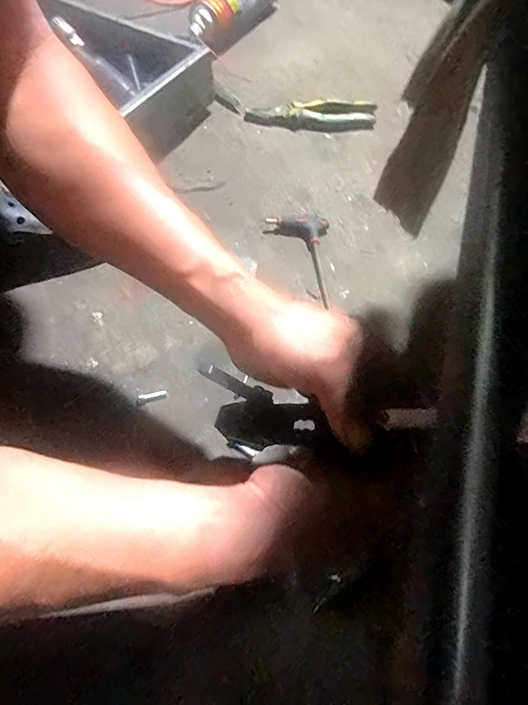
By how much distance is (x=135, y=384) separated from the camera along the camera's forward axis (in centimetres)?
41.9

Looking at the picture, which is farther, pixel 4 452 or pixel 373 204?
pixel 373 204

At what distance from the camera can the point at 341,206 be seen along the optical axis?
1.858 ft

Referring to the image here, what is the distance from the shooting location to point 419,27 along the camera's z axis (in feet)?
2.63

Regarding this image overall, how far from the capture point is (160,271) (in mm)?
274

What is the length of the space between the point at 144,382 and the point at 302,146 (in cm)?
42.8

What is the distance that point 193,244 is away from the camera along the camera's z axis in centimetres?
26.8

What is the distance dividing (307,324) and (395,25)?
0.85 meters

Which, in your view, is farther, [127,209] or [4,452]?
[127,209]

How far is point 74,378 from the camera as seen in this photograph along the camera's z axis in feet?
1.37

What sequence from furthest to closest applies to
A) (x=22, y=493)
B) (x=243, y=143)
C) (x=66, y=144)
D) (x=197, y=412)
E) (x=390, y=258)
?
(x=243, y=143) > (x=390, y=258) > (x=197, y=412) > (x=66, y=144) > (x=22, y=493)

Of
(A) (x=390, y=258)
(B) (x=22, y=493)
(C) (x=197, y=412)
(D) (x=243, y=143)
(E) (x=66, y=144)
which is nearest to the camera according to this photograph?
(B) (x=22, y=493)

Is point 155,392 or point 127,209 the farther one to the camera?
point 155,392

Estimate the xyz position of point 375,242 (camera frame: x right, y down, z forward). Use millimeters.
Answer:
(142, -140, 535)

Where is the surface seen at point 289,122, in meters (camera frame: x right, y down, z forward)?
(0.039, -0.343, 0.630)

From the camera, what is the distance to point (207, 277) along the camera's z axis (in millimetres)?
266

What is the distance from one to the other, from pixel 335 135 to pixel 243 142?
0.14 meters

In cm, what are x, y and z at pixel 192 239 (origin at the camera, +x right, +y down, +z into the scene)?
(-4.6, -7.2, 26.9)

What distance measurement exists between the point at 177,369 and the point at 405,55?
28.86 inches

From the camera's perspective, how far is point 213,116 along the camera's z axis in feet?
2.11

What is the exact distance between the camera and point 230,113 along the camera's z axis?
2.112 feet

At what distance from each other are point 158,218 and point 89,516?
0.18 metres

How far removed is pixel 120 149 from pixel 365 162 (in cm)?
45.0
